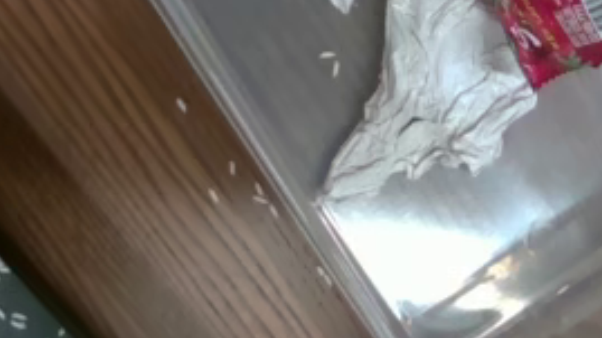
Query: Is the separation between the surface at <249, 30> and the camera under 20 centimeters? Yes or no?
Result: No
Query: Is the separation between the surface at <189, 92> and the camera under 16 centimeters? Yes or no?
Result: No
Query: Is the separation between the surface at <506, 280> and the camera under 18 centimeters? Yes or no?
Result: No
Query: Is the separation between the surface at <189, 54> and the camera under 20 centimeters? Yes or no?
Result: No
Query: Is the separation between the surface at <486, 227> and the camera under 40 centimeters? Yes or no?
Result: Yes
